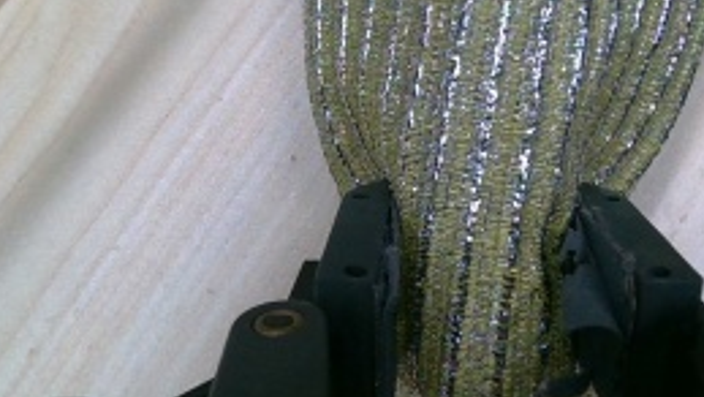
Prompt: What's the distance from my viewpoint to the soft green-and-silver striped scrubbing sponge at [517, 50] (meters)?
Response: ~0.084 meters

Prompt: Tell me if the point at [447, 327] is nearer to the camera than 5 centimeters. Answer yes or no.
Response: No

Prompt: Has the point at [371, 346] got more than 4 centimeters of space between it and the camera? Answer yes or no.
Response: Yes

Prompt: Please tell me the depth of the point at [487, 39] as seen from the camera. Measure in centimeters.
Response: ~8.5 centimeters

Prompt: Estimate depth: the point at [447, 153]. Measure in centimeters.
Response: ~8.8 centimeters

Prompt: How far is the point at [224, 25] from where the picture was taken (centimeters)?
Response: ~14.0 centimeters

